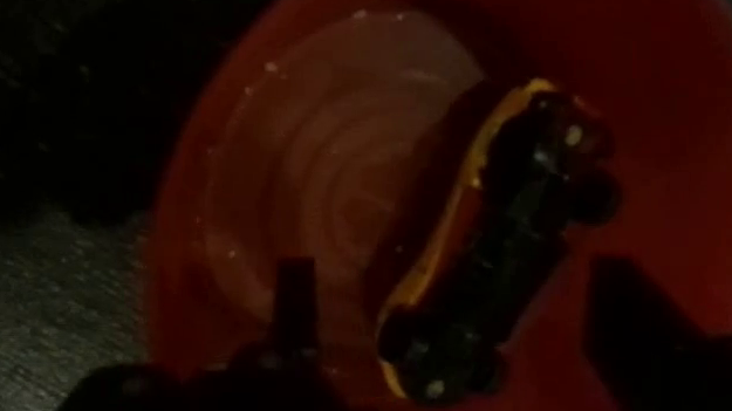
Q: Find the real distance, not the image one, between point 487,319 and point 8,405.
A: 0.101 m
Q: Could you estimate how far point 320,224 is from the camera?
A: 0.183 m
Q: How far does point 254,45 lie from the point of view of this shot?
A: 0.167 m
Q: In three-dimensional space, how far apart are point 254,45 and point 244,240?
A: 0.041 m
Q: Give an estimate of the distance between point 254,62 and point 125,351.
A: 0.067 m
Q: Along the viewing direction, how far away is point 254,62?
A: 0.169 m
